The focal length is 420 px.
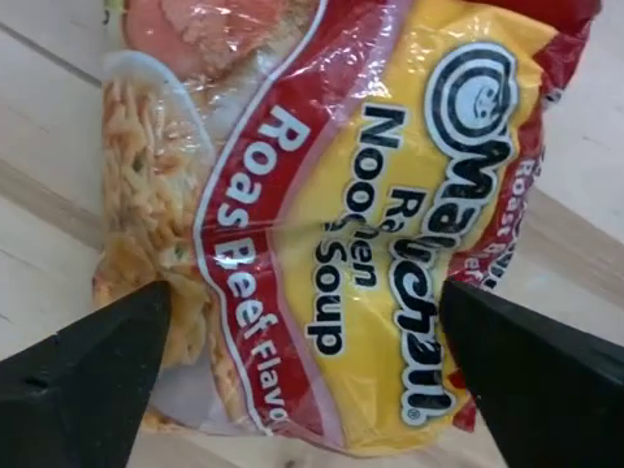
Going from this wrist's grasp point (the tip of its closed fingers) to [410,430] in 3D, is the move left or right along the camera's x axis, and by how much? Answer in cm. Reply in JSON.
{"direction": "right", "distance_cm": 2.3}

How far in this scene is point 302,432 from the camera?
0.104 meters

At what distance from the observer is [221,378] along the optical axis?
101mm

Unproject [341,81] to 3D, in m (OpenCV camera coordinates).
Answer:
(0.006, -0.031, 0.085)

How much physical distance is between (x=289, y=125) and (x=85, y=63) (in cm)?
7.8

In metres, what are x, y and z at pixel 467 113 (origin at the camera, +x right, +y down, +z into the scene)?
(0.031, -0.024, 0.089)

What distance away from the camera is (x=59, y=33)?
4.67 inches

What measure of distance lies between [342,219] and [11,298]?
115mm

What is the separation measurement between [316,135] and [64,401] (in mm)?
64

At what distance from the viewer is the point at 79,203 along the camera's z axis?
127 mm

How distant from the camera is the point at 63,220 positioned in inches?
5.02

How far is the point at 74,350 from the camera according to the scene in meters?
0.065

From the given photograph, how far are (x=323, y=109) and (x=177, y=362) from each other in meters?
0.070

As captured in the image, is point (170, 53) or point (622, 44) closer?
point (170, 53)

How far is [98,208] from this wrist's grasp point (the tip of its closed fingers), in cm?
7.5

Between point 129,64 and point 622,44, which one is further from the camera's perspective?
point 622,44

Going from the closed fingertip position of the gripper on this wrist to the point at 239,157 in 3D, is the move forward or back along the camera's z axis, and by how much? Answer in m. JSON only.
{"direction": "back", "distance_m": 0.023}

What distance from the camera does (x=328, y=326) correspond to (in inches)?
3.86

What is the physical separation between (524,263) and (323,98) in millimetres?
94

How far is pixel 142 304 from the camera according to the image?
86mm

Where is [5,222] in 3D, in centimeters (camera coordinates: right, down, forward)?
(-9.8, -0.4, 12.6)

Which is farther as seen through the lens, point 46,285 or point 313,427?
point 46,285

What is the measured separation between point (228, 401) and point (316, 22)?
8.8 centimetres

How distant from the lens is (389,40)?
0.279 ft

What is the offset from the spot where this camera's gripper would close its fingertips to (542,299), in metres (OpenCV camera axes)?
(0.074, 0.003, 0.035)
